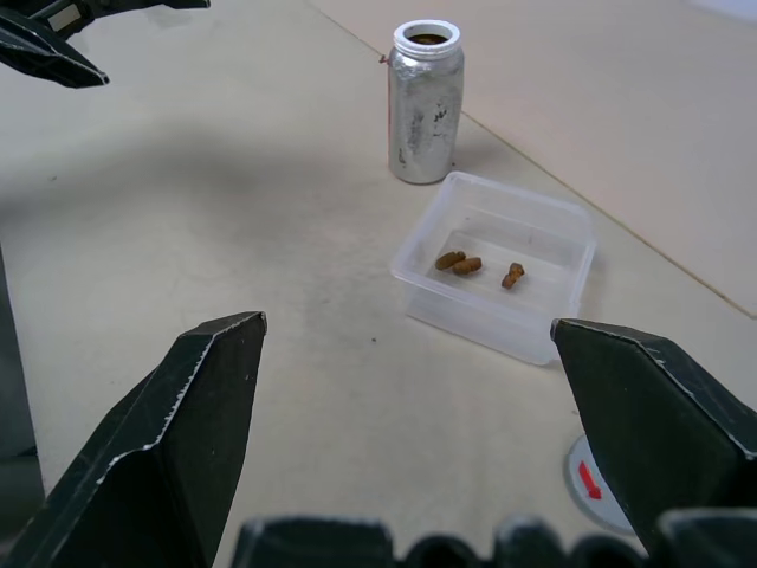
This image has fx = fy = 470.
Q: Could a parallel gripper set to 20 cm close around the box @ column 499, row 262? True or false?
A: true
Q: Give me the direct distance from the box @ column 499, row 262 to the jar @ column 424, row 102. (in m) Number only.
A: 0.124
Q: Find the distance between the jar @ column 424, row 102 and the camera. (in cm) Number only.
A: 32.7
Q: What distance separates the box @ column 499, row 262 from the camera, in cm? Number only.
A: 32.0
